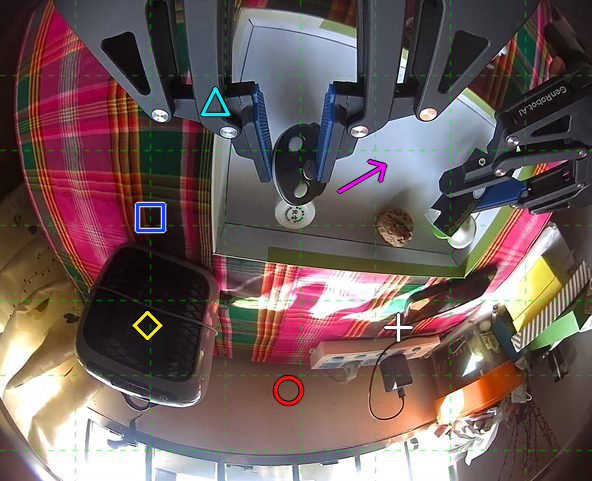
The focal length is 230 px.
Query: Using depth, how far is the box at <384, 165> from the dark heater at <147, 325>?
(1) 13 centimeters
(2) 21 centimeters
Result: 2
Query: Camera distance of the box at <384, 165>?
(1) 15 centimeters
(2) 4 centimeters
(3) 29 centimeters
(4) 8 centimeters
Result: 1
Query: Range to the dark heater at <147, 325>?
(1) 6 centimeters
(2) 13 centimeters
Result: 2
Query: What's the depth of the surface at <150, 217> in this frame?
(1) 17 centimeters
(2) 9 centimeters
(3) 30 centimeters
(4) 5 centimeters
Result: 1
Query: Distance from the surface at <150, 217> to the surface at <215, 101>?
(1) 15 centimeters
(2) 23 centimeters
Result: 1
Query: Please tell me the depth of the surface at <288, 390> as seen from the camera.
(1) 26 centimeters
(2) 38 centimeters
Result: 2
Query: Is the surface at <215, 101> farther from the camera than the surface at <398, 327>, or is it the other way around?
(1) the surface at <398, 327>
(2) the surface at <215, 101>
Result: 1
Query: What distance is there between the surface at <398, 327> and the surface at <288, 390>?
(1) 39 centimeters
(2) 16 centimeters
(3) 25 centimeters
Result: 3
